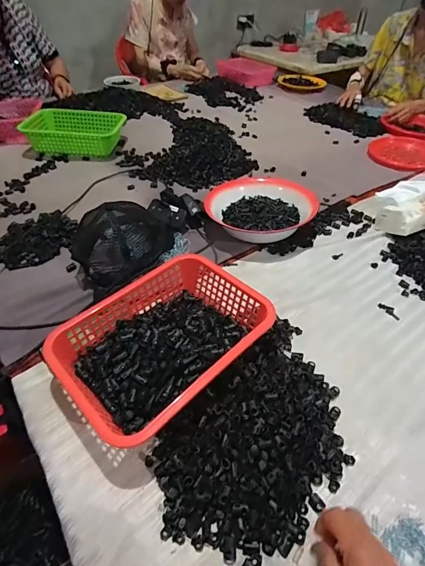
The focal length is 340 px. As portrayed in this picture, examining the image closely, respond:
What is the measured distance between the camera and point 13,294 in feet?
2.023

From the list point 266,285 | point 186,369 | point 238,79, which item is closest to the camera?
point 186,369

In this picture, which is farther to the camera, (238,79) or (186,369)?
(238,79)

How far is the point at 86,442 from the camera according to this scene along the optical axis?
1.507 feet

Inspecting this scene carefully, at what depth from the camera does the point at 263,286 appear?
0.676 metres

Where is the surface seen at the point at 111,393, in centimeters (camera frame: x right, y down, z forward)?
(-14.1, 15.5, 48.0)

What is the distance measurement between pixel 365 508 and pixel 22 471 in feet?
2.322

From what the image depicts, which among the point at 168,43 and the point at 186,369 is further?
the point at 168,43

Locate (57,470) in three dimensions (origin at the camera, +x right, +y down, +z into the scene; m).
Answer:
(-0.195, 0.237, 0.433)

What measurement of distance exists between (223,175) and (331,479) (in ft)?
2.610

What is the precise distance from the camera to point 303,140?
1.230m

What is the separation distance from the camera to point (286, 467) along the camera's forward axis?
1.376 ft

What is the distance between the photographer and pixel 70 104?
1.392m

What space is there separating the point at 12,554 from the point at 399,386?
809 mm

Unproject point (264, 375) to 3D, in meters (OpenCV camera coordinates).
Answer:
(0.075, 0.133, 0.490)

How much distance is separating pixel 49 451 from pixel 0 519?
44.6 centimetres

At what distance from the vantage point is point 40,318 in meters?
0.609

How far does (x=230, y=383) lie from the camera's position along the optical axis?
1.592ft

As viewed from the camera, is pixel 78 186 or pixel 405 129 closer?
pixel 78 186

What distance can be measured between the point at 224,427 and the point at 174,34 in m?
1.966

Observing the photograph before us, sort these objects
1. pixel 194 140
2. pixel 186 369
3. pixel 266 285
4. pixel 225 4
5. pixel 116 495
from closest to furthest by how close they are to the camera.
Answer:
pixel 116 495, pixel 186 369, pixel 266 285, pixel 194 140, pixel 225 4

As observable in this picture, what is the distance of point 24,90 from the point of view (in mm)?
1472

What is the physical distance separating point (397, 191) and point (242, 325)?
528 mm
